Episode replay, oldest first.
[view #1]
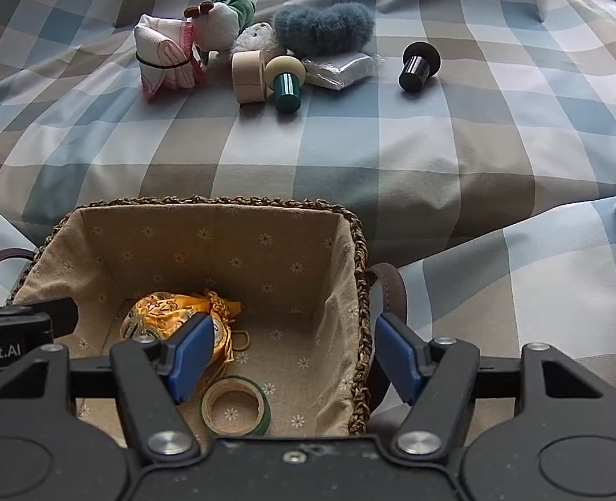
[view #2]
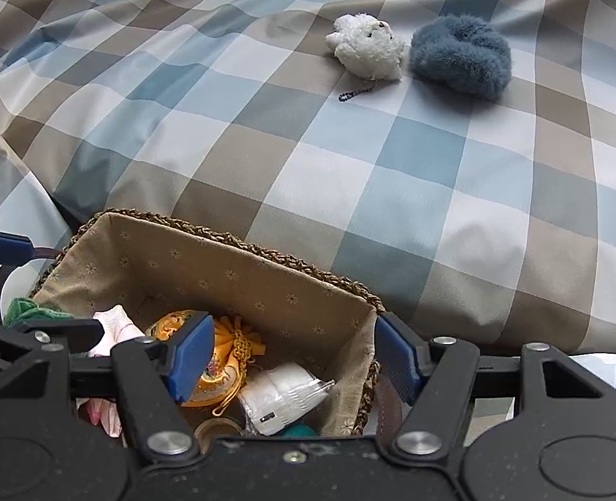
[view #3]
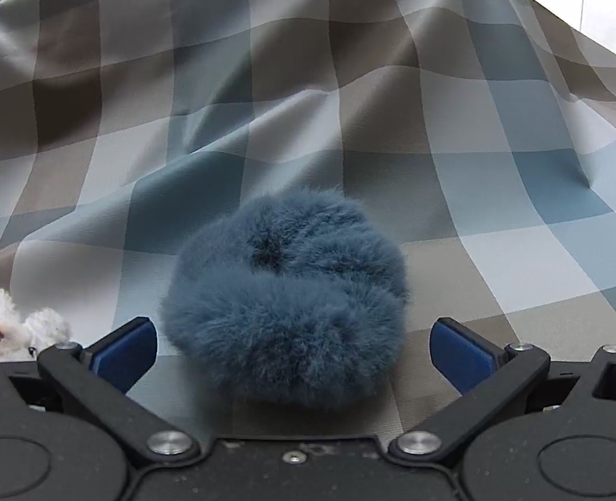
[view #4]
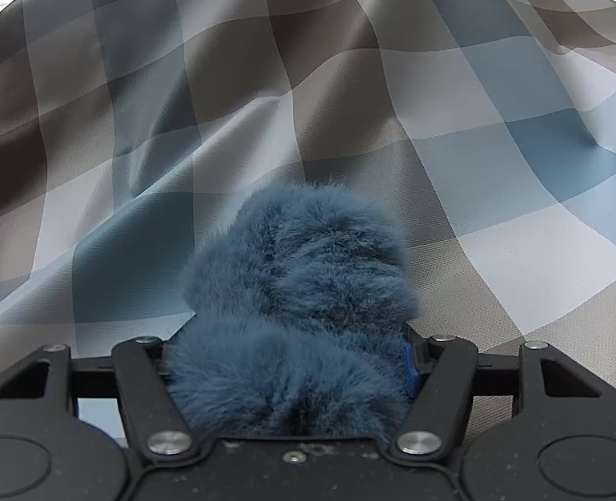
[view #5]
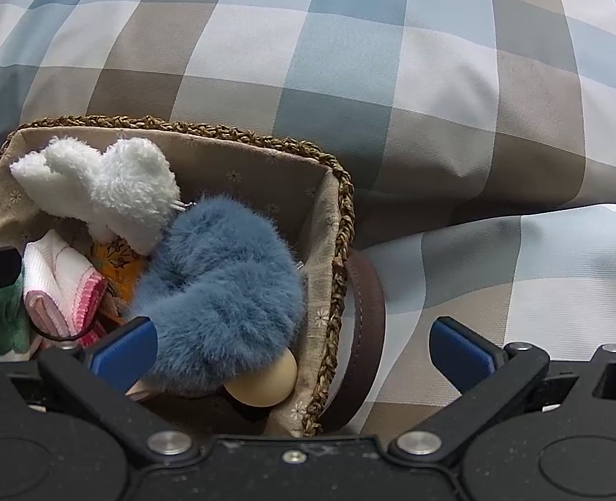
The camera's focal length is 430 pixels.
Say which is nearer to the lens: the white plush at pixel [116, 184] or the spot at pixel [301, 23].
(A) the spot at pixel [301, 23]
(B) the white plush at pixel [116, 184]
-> B
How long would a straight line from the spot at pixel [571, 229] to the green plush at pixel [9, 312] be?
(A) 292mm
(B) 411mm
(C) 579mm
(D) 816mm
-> A
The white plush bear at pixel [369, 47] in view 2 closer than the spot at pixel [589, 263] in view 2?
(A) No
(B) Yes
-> A
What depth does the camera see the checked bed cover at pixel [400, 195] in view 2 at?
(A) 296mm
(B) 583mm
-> A
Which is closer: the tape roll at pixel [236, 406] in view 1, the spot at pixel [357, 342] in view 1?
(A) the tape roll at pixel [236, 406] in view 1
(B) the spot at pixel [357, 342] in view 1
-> B
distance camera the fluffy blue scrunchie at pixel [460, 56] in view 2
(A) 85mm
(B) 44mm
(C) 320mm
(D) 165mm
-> C
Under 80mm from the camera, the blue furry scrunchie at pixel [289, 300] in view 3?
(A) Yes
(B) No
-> B
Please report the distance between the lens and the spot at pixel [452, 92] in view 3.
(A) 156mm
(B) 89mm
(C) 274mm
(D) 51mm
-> C
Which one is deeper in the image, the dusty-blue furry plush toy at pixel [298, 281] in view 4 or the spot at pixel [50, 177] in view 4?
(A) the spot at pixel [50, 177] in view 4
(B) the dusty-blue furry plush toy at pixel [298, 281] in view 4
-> A
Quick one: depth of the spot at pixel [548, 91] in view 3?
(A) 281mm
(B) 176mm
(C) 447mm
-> A
